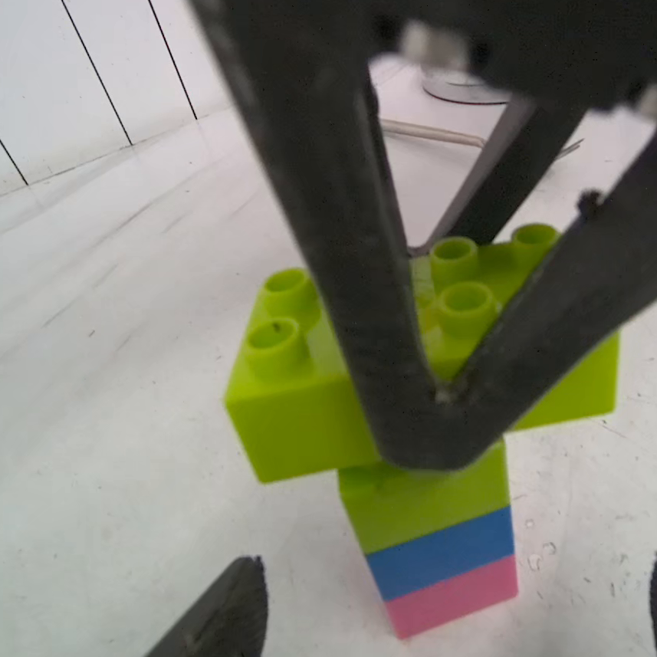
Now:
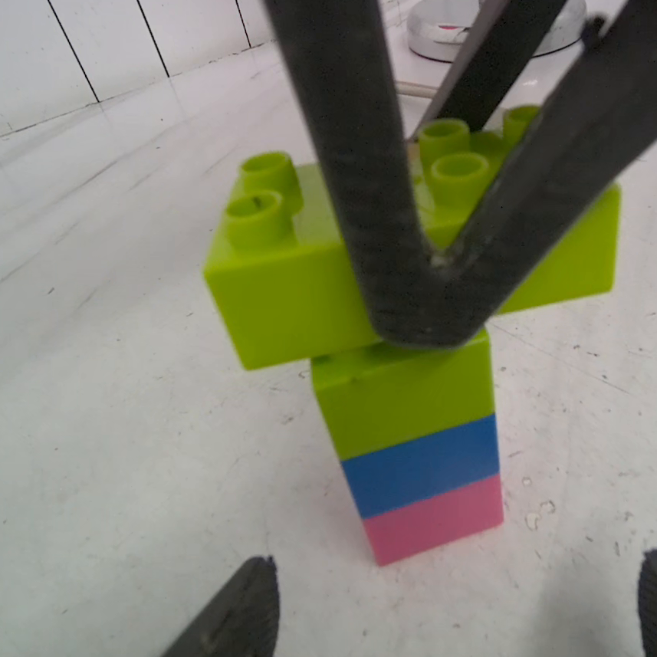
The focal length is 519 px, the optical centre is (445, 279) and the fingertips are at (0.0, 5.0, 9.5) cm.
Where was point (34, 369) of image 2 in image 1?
[79, 409]
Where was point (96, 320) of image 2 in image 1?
[134, 362]
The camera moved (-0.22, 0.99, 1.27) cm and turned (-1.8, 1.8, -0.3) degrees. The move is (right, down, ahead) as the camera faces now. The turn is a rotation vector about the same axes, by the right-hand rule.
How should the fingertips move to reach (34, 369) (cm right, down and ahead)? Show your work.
Same point in image 1: (79, 409)
Lens distortion: small, but non-square pixels can throw off triangulation
Depth: about 17.5 cm
Right of the camera: about -14.0 cm
Down from the camera: about 2.8 cm
From the fingertips = (right, down, depth) - fingertips = (-14.0, 2.8, 17.5) - (0.0, 5.0, 9.5) = (-14.0, -2.2, 8.0) cm
Is that point where the fingertips would close? no
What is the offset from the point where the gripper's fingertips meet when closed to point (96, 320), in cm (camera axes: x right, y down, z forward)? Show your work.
Same point in image 1: (134, 362)
Lens distortion: small, but non-square pixels can throw off triangulation
Depth: about 19.1 cm
Right of the camera: about -13.0 cm
Down from the camera: about 1.4 cm
From the fingertips = (right, down, depth) - fingertips = (-13.0, 1.4, 19.1) - (0.0, 5.0, 9.5) = (-13.0, -3.6, 9.6) cm
Is that point where the fingertips would close? no
